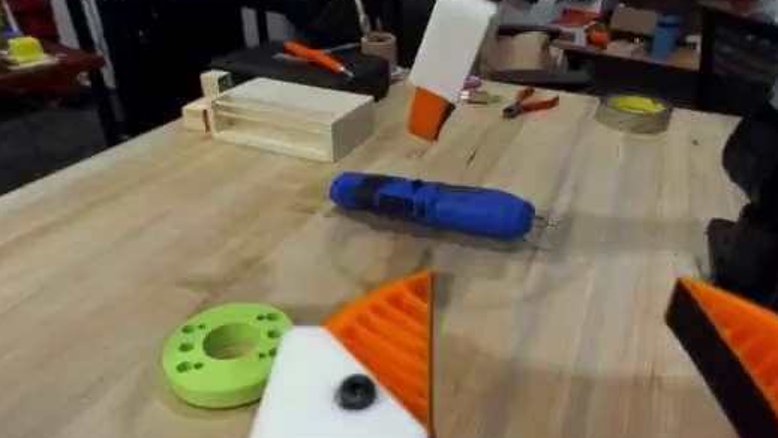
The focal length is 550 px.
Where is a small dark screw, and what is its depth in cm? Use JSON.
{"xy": [356, 396], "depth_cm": 13.0}
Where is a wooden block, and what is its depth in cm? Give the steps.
Pixel: (309, 122)
Edge pixels: (211, 105), (371, 133)
Size in the image = sqrt((371 - 211)^2 + (133 - 105)^2) = 162 px
Real size: about 21.0 cm
Depth = focal length * real size / size in the image = 550 * 21.0 / 162 = 71.3 cm
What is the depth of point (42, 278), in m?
0.459
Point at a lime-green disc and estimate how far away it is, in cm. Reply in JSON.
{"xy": [219, 353], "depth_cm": 38.9}
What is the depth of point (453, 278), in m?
0.478
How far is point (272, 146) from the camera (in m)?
0.692
